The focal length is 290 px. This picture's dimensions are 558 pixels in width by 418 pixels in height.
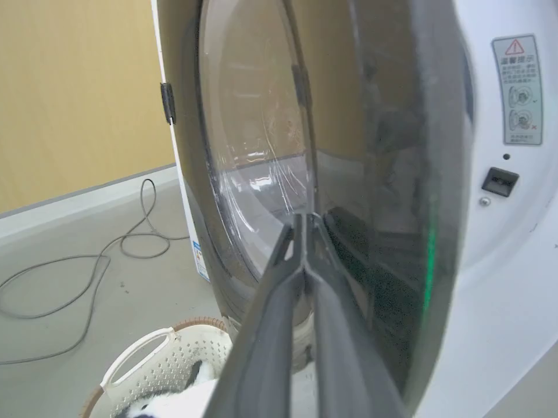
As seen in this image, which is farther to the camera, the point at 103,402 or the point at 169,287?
the point at 169,287

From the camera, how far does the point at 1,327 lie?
63.9 cm

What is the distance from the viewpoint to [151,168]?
1128 millimetres

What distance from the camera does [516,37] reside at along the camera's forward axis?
0.611ft

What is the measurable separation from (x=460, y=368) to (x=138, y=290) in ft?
2.324

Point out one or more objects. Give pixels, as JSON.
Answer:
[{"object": "glossy door", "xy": [393, 175]}]

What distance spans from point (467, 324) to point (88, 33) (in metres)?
1.122

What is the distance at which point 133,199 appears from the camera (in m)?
1.104

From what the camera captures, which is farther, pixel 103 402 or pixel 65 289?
pixel 65 289

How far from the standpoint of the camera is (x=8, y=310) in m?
0.679

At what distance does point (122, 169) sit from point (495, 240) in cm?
112.7

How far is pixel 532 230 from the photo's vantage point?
0.699ft

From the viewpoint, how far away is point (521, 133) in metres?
0.206

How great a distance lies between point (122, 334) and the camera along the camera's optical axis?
63.8 centimetres

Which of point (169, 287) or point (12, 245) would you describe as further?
point (12, 245)

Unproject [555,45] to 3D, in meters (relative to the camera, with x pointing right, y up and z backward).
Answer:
(0.187, 0.112, -0.171)

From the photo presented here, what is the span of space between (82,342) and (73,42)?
0.801 meters

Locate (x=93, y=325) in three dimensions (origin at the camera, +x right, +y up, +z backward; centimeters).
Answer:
(-41.4, -26.2, -65.3)
